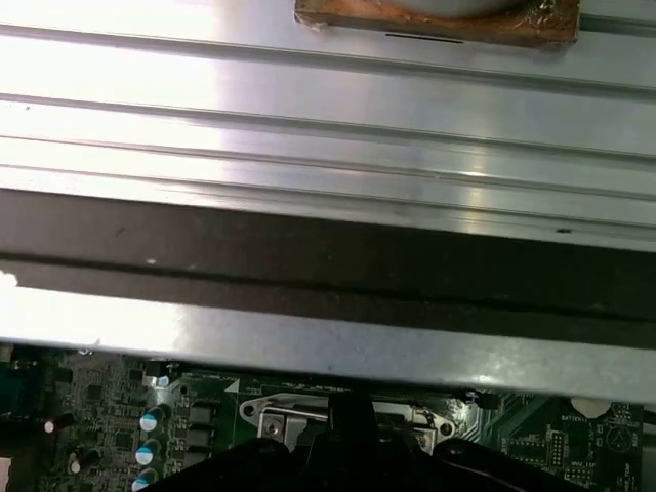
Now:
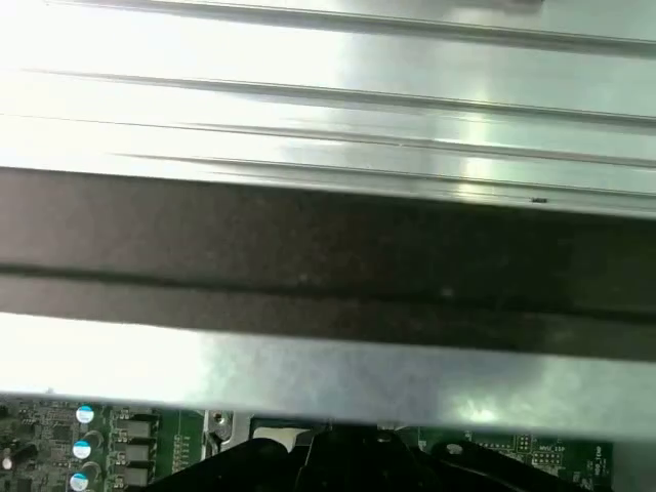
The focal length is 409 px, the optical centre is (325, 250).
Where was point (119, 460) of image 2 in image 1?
[175, 468]
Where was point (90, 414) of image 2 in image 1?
[153, 423]
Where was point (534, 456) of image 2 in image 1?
[566, 471]
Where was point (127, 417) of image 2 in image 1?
[185, 427]
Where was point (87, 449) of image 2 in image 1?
[149, 455]
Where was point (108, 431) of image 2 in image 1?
[166, 439]
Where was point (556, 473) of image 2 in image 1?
[587, 487]
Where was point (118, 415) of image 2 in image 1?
[176, 425]
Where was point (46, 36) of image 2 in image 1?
[118, 75]
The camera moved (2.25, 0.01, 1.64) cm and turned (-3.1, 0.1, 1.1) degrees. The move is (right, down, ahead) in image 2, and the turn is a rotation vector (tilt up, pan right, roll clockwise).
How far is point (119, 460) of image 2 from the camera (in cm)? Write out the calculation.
Match in image 1: (175, 468)
Lens distortion: small
Without the rotation = (175, 468) rotated by (3.1, -0.1, -1.1) degrees = (182, 443)
Shift in x = 182 - 119 = 63 px
Pixels from centre = 182 - 325 = -143 px
Depth = (focal length * move right - pixels from centre * move ahead) / shift = (409 * 2.25 - (-143) * 1.64) / 63 = (920.25 - (-234.52)) / 63 = 1154.77 / 63 = 18.3 cm
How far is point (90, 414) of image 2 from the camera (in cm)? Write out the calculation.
Match in image 1: (153, 423)
Lens distortion: small
Without the rotation = (153, 423) rotated by (3.1, -0.1, -1.1) degrees = (159, 401)
Shift in x = 159 - 90 = 69 px
Pixels from centre = 159 - 325 = -166 px
Depth = (focal length * move right - pixels from centre * move ahead) / shift = (409 * 2.25 - (-166) * 1.64) / 69 = (920.25 - (-272.24)) / 69 = 1192.49 / 69 = 17.3 cm
